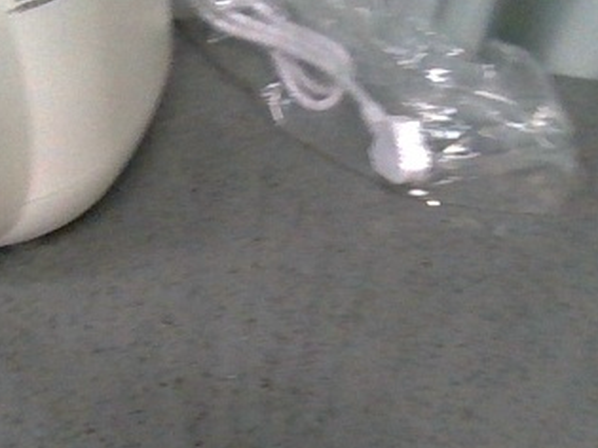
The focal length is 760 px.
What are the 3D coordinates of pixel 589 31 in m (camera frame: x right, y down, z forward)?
(0.186, -0.122, 0.521)

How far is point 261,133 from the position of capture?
0.44m

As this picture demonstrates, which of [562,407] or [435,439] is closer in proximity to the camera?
[435,439]

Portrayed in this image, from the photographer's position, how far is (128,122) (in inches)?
13.45

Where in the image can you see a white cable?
(399, 150)

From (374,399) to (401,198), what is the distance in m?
0.14

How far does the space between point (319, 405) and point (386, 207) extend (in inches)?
5.38

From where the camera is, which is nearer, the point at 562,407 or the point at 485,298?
the point at 562,407

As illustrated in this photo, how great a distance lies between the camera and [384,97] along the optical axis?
0.41 meters

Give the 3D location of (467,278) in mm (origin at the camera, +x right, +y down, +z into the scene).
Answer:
(80, 27, 367)

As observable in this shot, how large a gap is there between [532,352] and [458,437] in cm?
6.3

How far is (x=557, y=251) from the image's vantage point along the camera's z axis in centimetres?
39.1

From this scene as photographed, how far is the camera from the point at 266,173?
0.41 metres

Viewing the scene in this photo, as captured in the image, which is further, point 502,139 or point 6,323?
point 502,139

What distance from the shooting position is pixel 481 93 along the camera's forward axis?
40.3cm

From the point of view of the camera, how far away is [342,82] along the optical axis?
0.43m

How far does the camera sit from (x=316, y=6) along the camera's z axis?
1.501 feet

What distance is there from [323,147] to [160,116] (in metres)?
0.10
